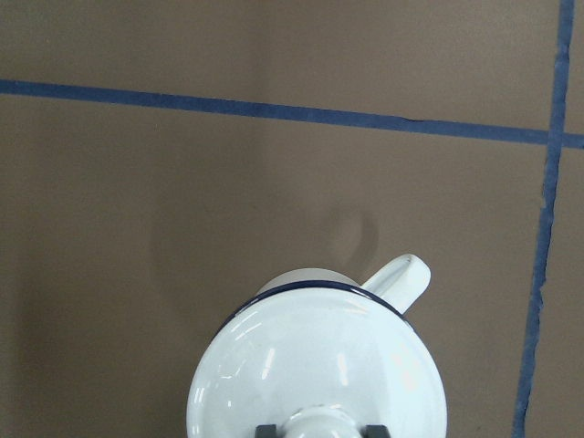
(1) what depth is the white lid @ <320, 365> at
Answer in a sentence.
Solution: The distance from the camera to the white lid @ <320, 365> comes out to 15.9 centimeters.
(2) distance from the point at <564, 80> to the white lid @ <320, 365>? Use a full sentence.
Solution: Between the point at <564, 80> and the white lid @ <320, 365>, the distance is 26.0 centimeters.
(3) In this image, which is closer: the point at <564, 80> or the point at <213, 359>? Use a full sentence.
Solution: Of the point at <564, 80> and the point at <213, 359>, the one in front from the camera's view is the point at <213, 359>.
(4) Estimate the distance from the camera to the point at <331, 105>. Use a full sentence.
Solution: The point at <331, 105> has a depth from the camera of 29.0 centimeters.
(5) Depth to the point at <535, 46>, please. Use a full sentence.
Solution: The photo places the point at <535, 46> at a depth of 28.4 centimeters.
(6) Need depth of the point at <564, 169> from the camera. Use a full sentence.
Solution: The camera is separated from the point at <564, 169> by 28.6 centimeters.
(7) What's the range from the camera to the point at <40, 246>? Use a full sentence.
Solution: Looking through the camera, the point at <40, 246> is about 29.9 centimeters away.
